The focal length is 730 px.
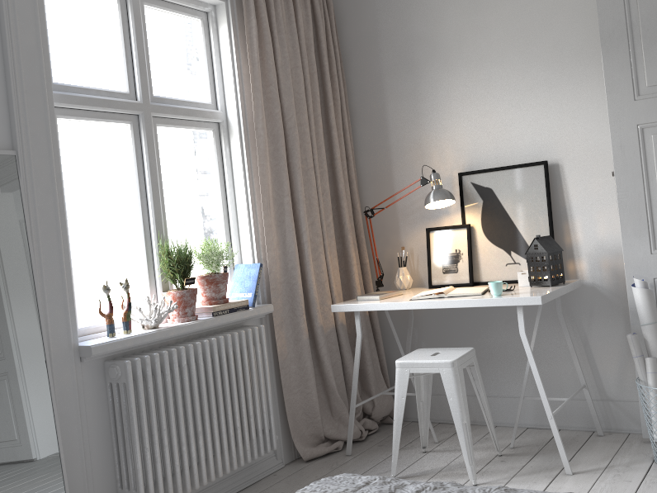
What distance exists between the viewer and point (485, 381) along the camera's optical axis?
13.1 ft

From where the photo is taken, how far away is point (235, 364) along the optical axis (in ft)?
11.0

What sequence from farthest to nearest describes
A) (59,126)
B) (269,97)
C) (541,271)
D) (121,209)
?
(269,97) → (541,271) → (121,209) → (59,126)

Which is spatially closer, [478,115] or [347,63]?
[478,115]

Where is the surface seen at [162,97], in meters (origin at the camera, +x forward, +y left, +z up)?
(3.40, 0.77, 0.69)

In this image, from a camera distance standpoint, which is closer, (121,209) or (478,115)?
(121,209)

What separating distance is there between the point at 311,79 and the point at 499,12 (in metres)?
1.08

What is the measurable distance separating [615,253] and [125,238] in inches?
91.3

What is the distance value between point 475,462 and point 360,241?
1414 millimetres

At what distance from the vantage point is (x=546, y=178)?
366 cm

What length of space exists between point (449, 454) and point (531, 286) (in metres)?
0.91

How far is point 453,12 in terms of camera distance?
3.94 meters

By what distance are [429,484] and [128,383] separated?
1.61 meters

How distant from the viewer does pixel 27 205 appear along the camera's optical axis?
2.66 metres

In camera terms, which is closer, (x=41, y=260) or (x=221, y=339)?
(x=41, y=260)

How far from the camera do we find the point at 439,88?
158 inches

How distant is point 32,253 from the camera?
2.64 m

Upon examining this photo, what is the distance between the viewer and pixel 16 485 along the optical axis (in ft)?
8.12

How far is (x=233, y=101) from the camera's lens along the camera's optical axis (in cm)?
368

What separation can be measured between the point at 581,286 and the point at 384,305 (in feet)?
3.36

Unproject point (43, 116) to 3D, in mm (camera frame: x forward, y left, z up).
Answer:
(2739, 1052, 483)

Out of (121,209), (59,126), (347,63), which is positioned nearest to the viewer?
(59,126)

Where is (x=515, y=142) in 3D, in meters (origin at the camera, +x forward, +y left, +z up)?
(3.80, -0.99, 0.55)
